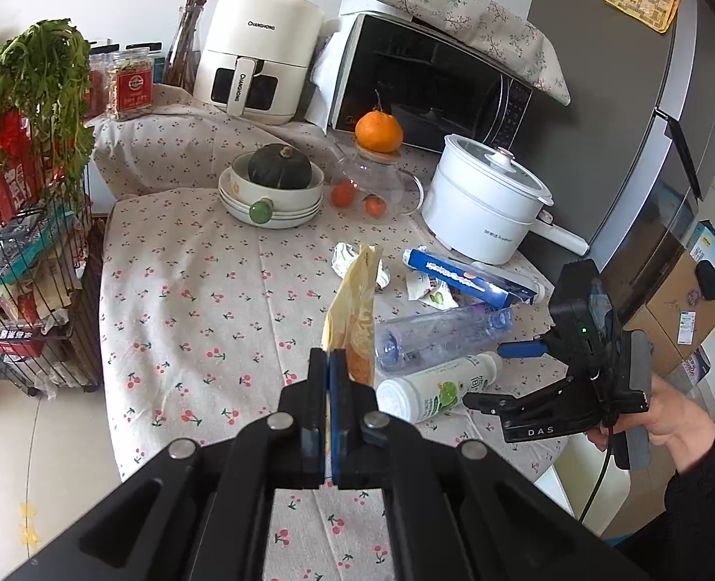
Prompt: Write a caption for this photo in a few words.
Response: Gripper tidying a cluttered kitchen table

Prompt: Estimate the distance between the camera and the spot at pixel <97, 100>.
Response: The camera is 15.5 inches from the spot at pixel <97, 100>.

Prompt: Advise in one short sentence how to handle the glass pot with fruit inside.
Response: Grip it gently and keep it upright, since glass can break and the fruit could spill.

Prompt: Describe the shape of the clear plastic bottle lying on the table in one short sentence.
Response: It is a long, roughly cylindrical bottle.

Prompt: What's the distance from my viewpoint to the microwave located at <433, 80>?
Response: Estimated at 19.8 inches.

